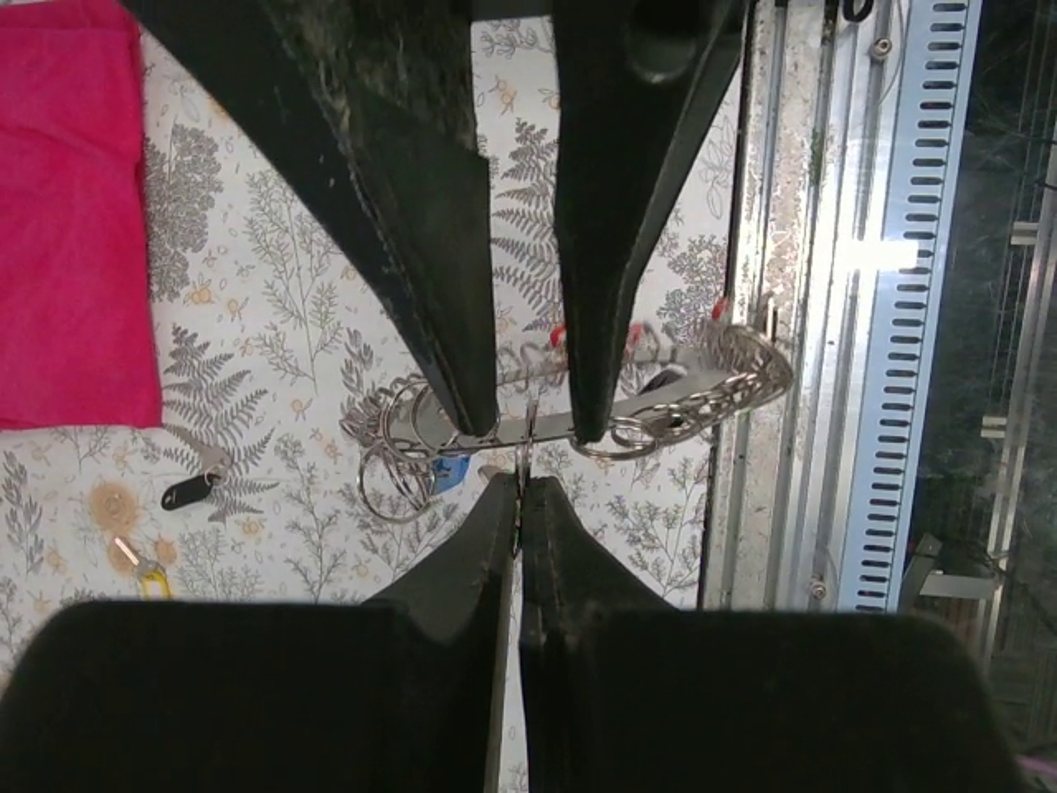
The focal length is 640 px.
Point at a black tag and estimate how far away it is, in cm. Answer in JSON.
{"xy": [189, 491], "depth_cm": 49.5}
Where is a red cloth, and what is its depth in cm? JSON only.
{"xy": [78, 362], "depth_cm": 48.1}
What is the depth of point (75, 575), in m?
0.533
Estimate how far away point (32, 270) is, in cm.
47.7
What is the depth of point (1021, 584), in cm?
42.5
